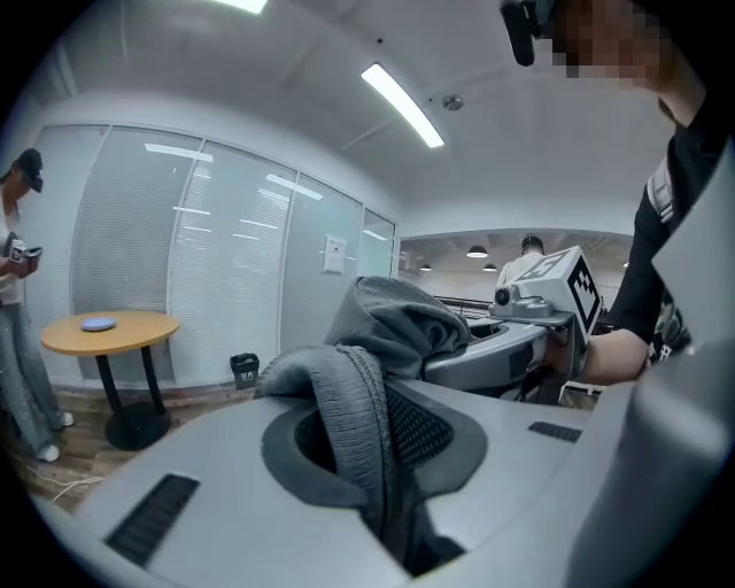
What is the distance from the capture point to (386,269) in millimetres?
3137

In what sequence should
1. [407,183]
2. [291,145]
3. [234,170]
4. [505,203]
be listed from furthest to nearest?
1. [407,183]
2. [505,203]
3. [291,145]
4. [234,170]

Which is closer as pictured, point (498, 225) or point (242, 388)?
point (242, 388)

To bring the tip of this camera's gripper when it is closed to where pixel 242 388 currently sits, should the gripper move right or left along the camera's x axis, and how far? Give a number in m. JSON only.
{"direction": "left", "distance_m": 1.184}

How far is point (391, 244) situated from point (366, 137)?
1.865 metres

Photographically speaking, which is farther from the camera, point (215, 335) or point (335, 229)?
point (335, 229)

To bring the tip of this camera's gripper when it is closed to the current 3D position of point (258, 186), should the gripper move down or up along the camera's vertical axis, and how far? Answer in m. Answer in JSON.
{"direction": "up", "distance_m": 1.157}

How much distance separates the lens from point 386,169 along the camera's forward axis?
2806mm

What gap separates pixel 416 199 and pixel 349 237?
1.720m

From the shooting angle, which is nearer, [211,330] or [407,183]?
[211,330]

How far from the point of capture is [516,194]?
1.901 m

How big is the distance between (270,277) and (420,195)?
297.3cm

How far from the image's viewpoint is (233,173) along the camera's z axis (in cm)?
124.7

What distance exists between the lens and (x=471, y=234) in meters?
2.542

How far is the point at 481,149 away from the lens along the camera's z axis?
81.80 inches

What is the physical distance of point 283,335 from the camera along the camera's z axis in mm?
1824

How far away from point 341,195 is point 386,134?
1.342m

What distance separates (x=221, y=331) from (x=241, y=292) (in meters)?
0.428

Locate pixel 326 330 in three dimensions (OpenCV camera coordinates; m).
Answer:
(-0.530, 0.494, 2.271)

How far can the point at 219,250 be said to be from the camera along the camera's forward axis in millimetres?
1293

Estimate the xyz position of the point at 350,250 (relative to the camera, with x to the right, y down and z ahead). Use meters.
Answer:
(-0.221, -0.614, 2.446)

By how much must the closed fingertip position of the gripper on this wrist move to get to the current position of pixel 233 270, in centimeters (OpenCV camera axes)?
(-126.2, -27.3, 129.5)

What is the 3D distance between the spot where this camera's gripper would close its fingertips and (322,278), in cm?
212.9

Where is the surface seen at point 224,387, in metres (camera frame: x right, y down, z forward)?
(-1.365, 0.909, 1.273)

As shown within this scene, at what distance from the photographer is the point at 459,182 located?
2.463 m

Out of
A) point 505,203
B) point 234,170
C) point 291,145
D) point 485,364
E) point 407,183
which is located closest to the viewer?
point 485,364

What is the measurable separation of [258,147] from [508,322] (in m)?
2.385
